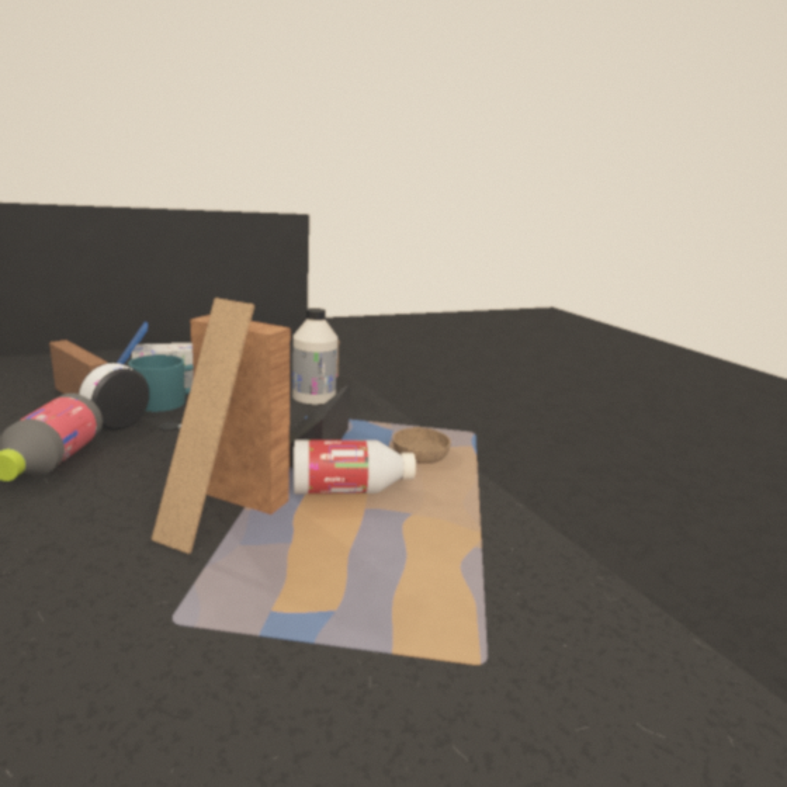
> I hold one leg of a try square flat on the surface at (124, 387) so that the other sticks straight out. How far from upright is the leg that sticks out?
90°
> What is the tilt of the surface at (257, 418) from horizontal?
90°
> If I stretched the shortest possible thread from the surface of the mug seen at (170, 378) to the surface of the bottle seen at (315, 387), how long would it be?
127 millimeters
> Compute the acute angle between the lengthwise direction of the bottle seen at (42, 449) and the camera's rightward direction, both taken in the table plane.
87°
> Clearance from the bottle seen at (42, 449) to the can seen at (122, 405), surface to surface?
9 millimeters
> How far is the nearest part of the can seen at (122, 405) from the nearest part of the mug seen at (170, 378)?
15 millimeters
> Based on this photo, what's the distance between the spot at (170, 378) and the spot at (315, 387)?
212 millimeters
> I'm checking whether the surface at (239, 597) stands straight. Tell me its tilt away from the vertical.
90°
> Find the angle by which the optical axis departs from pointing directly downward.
70°
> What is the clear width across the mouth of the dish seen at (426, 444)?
72 millimeters
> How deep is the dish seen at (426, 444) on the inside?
16 millimeters
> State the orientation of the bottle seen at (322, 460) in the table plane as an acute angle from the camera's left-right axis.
8°
